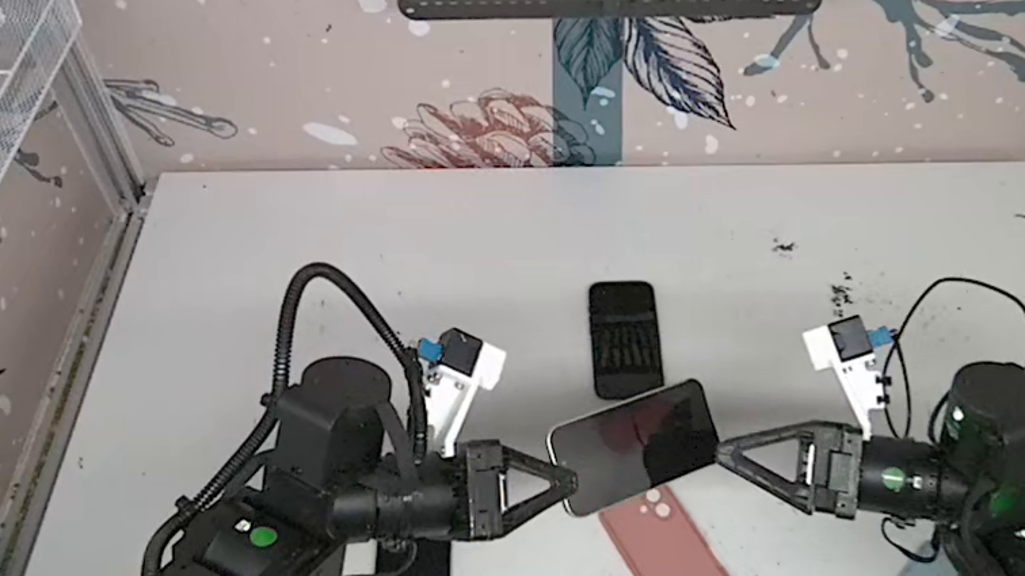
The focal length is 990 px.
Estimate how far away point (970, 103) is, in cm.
119.6
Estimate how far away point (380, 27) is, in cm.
111.8
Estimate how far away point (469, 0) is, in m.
0.931
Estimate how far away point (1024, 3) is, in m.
1.096
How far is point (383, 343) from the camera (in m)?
0.711
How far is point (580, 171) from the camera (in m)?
1.267
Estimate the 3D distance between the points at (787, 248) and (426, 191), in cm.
45.6
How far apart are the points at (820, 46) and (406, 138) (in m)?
0.514
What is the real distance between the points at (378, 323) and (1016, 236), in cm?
83.4
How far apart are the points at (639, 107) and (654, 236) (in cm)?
15.9
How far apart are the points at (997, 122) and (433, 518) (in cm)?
90.9
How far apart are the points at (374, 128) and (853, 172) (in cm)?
60.2
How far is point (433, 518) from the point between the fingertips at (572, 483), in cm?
12.0
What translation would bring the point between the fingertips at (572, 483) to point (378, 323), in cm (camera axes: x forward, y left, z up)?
-2.5, 14.0, 12.1
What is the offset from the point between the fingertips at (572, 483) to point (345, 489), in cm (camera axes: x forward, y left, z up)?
-12.5, 14.4, 2.4
